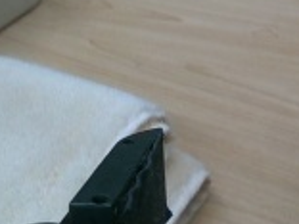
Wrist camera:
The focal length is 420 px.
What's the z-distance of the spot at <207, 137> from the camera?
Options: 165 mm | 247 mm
247 mm
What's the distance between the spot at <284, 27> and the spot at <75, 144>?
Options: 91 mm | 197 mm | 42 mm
197 mm
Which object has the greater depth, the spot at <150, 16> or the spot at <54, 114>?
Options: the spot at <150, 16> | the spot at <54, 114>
the spot at <150, 16>
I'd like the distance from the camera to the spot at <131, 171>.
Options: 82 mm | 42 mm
82 mm
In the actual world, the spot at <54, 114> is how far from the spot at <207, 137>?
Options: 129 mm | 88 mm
88 mm
